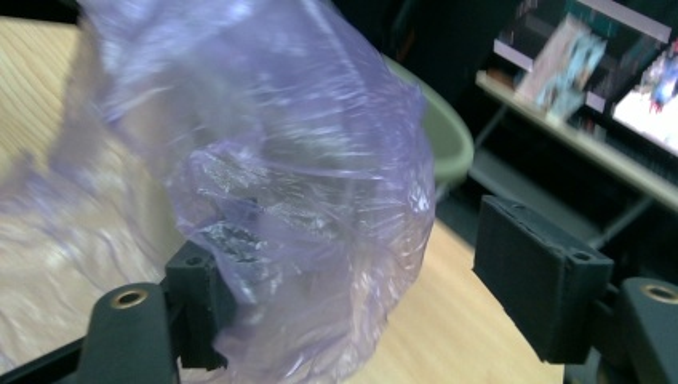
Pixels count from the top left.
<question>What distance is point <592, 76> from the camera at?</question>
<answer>1.322 m.</answer>
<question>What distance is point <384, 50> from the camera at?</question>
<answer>2.026 m.</answer>
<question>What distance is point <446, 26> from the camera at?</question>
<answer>1.769 m.</answer>
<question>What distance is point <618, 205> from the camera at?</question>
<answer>1.751 m.</answer>
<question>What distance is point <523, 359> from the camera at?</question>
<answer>0.394 m.</answer>
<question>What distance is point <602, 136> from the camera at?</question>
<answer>1.573 m.</answer>
